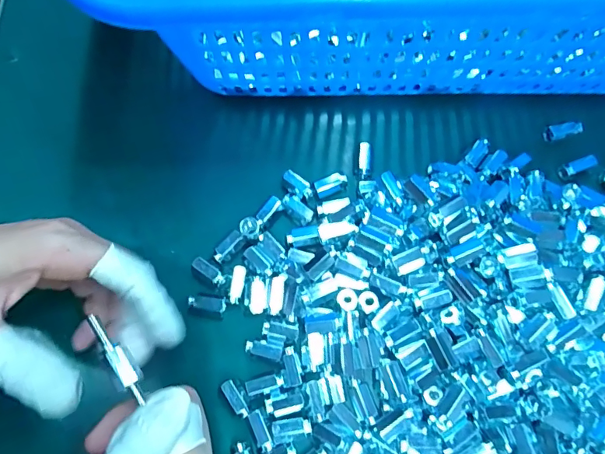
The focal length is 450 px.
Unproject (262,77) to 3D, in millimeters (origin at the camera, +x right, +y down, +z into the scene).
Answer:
(-25, -93, 284)

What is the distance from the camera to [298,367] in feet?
0.86

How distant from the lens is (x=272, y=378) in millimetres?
254

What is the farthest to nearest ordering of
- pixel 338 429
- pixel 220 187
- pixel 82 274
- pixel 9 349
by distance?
pixel 220 187, pixel 338 429, pixel 82 274, pixel 9 349

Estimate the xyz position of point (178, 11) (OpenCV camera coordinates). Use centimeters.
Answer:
(-5.0, -8.6, 18.2)

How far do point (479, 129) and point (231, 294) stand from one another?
19.9cm

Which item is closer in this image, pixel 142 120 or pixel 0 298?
pixel 0 298

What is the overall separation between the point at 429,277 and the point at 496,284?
36 millimetres

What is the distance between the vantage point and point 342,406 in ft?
0.83

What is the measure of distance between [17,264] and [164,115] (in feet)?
0.49

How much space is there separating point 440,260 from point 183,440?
16.3 cm

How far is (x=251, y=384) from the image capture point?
25.4 centimetres

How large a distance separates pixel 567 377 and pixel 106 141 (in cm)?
30.9

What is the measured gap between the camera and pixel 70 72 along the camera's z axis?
328mm

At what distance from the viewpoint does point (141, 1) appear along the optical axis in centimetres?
18.1

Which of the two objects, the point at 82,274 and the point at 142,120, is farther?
the point at 142,120

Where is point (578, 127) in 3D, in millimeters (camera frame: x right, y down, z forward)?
(183, -66, 301)

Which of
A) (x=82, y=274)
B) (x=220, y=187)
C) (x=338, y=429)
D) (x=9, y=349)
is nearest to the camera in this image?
(x=9, y=349)

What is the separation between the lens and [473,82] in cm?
28.8

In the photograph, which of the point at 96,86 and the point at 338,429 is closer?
the point at 338,429

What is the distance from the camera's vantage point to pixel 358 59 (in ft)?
0.84

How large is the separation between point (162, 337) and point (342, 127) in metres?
0.18

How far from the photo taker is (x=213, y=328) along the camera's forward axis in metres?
0.27
